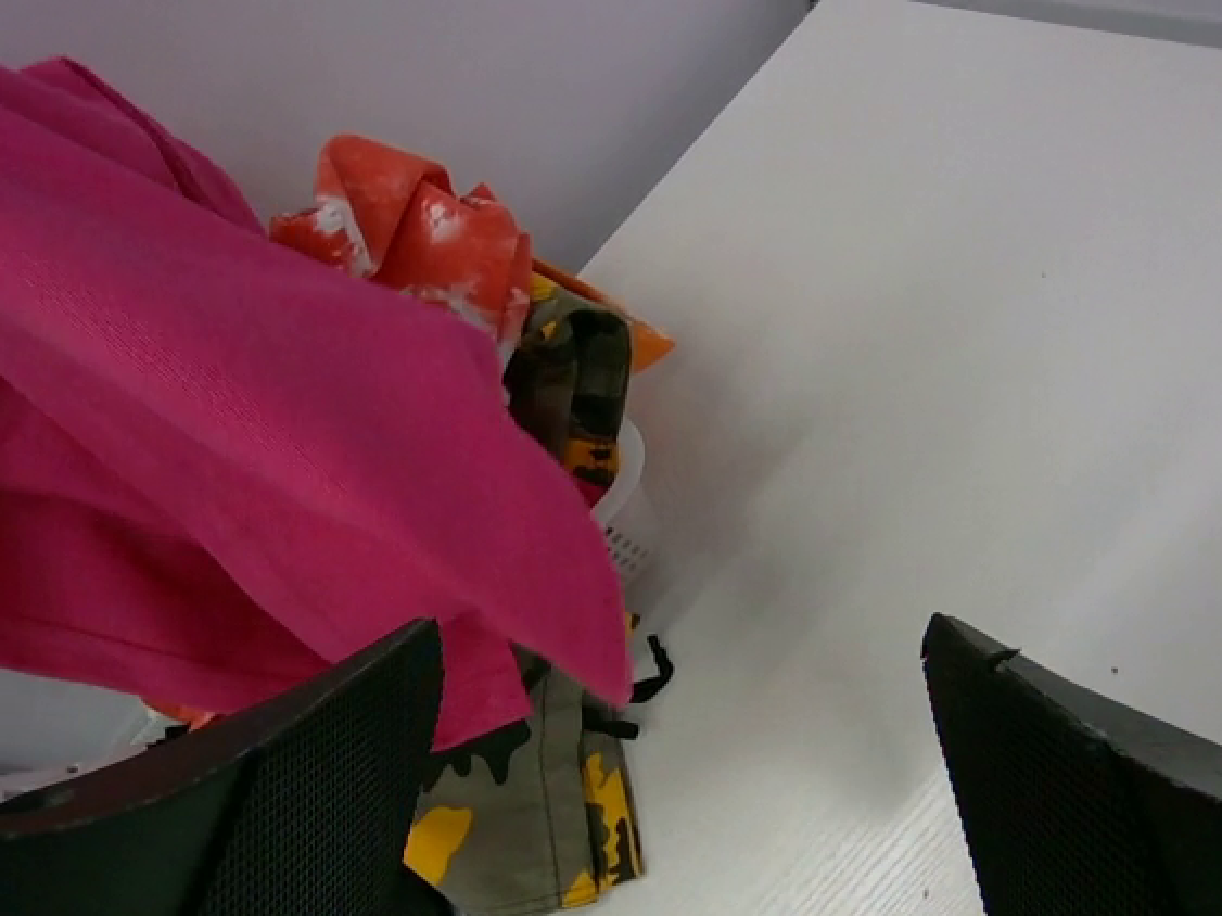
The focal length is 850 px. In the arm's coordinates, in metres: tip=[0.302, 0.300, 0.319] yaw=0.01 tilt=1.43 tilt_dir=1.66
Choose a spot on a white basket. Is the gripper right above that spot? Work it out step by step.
White basket: pixel (639, 537)
Spot straight below the gripper: (1002, 877)
Gap right in the picture: about -0.186 m
Gap up in the picture: about 0.221 m
Picture right, in the arm's axes = (cos(yaw), sin(yaw)) = (cos(0.01), sin(0.01)) = (1.000, 0.010)
Picture up, in the arm's axes = (-sin(yaw), cos(yaw)) = (-0.010, 1.000)
Move = gap right * picture right + gap up * picture up = -0.186 * (1.000, 0.010) + 0.221 * (-0.010, 1.000) = (-0.188, 0.219) m
New position = tip + move = (0.302, 0.300) + (-0.188, 0.219) = (0.114, 0.519) m
Distance to move = sqrt((-0.188)^2 + 0.219^2) = 0.289 m
Lined up (within 0.02 m)? 0.289 >= 0.02, so no
